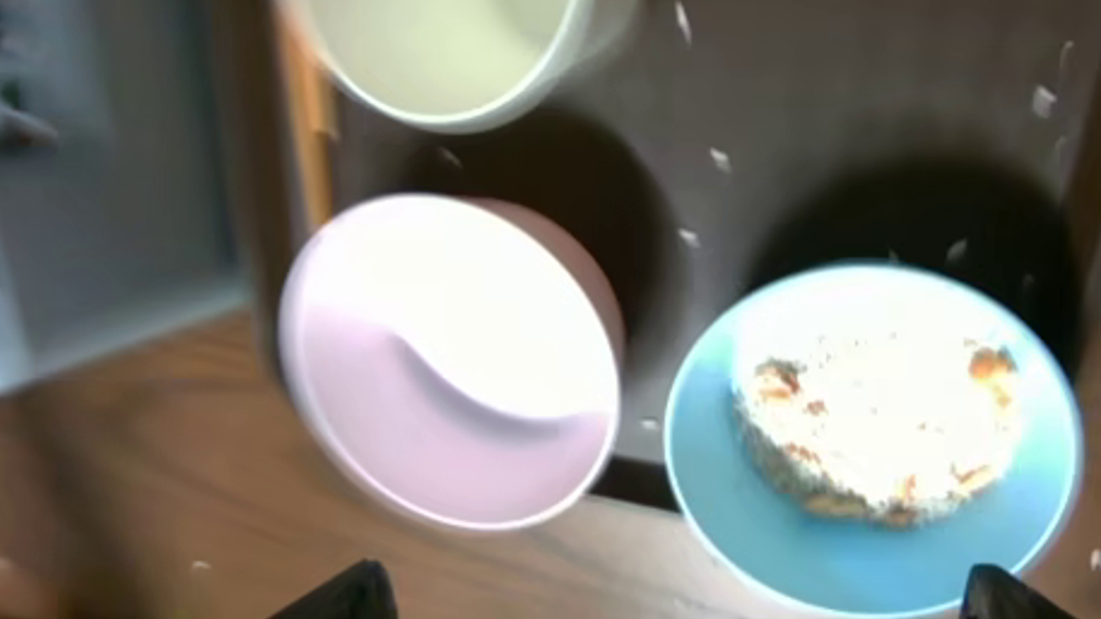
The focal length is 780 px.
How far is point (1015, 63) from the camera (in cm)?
22.7
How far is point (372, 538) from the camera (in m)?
0.37
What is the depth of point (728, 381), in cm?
26.1
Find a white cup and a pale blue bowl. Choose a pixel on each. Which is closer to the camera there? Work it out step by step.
White cup: at (451, 8), depth ≈ 22.0 cm
Pale blue bowl: at (858, 569), depth ≈ 25.6 cm
Comparison: 22.0 < 25.6
Answer: white cup
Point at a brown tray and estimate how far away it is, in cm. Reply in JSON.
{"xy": [911, 75], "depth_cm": 23.5}
